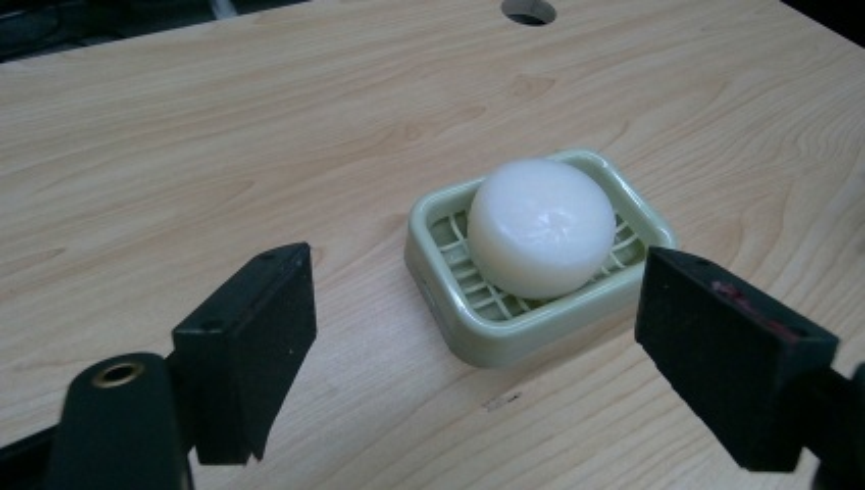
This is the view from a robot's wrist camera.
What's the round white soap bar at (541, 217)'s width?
7 cm
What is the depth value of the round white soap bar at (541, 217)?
19 cm
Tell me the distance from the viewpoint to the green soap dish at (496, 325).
19 cm
